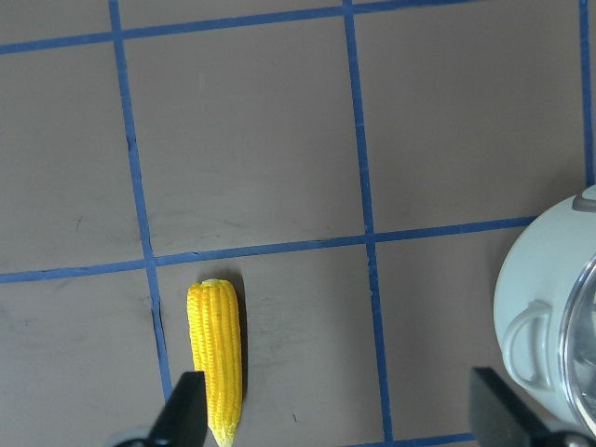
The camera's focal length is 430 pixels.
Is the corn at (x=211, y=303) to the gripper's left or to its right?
left
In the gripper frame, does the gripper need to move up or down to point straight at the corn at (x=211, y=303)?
down
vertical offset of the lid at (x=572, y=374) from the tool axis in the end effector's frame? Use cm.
down 8
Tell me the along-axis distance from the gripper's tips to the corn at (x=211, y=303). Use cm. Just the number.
26
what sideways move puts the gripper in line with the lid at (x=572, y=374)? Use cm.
right 20
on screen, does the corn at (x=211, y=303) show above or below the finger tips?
above
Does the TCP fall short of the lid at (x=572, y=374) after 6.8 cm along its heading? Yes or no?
yes
